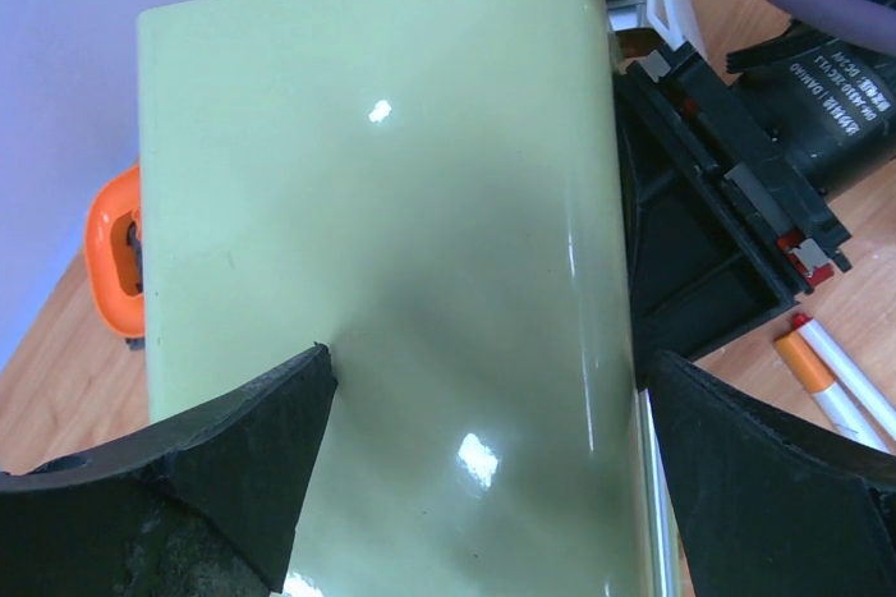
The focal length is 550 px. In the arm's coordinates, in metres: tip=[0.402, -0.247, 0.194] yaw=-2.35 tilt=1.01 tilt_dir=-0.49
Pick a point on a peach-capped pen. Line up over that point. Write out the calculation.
Peach-capped pen: pixel (811, 372)
Spot straight below the gripper: (490, 360)
Offset right in the picture ≈ 0.096 m
Offset up in the picture ≈ -0.012 m
Picture right, in the arm's axes = (cos(yaw), sin(yaw)) = (cos(-2.35), sin(-2.35)) = (-0.703, -0.711)
Picture up, in the arm's axes = (-sin(yaw), cos(yaw)) = (0.711, -0.703)
Move = offset right * picture right + offset up * picture up = 0.096 * (-0.703, -0.711) + (-0.012) * (0.711, -0.703) = (-0.076, -0.060) m
Target = tip + move = (0.402, -0.247) + (-0.076, -0.060) = (0.326, -0.307) m
Length of the move = sqrt((-0.076)^2 + (-0.060)^2) = 0.097 m
Lined up before moving (within 0.02 m)? 0.097 >= 0.02, so no
